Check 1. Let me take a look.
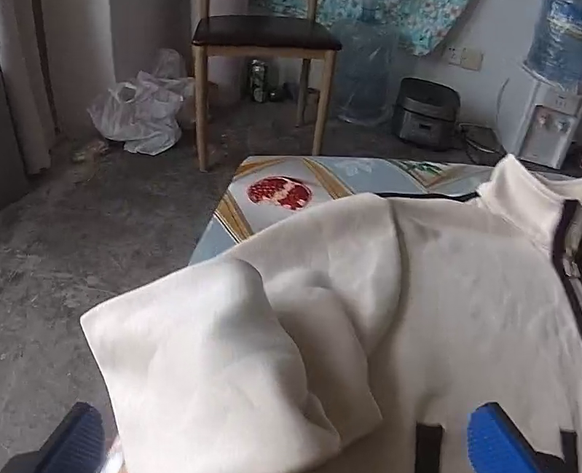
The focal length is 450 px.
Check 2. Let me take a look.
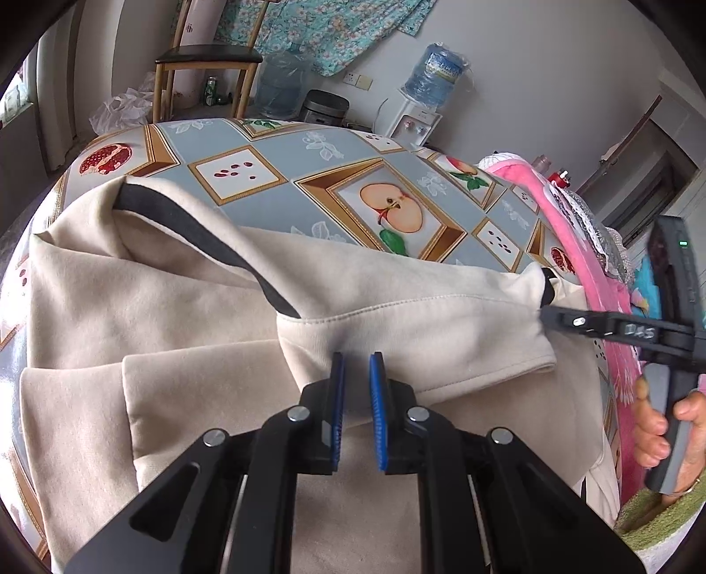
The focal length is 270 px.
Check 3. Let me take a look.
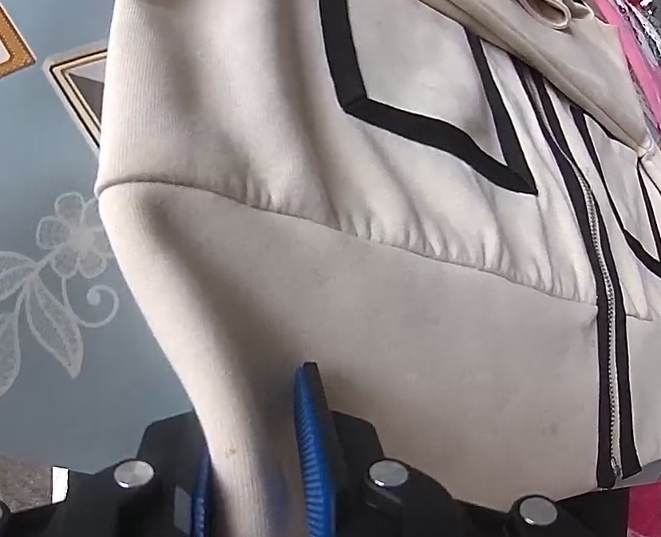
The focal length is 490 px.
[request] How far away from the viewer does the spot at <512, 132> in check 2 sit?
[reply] 1.489 metres
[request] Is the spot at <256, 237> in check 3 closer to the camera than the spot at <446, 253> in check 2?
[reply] Yes
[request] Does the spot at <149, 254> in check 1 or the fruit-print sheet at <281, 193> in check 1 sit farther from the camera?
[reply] The spot at <149, 254> in check 1
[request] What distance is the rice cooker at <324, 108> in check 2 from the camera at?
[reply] 1.089 metres
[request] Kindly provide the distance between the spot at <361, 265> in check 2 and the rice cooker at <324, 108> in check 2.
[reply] 1.314 metres
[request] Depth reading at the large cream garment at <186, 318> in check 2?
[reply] 0.107 metres
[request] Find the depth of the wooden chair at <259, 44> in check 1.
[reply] 1.127 metres
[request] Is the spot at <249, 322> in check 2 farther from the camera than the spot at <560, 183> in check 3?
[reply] No
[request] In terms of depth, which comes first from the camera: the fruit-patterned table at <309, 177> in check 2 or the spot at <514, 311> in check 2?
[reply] The spot at <514, 311> in check 2
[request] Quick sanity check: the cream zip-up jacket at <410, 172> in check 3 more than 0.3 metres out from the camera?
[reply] No
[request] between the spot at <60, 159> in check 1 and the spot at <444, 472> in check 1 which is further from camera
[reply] The spot at <60, 159> in check 1
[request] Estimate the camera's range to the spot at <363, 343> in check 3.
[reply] 0.133 metres
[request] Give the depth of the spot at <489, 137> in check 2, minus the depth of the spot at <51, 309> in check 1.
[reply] 0.683 metres
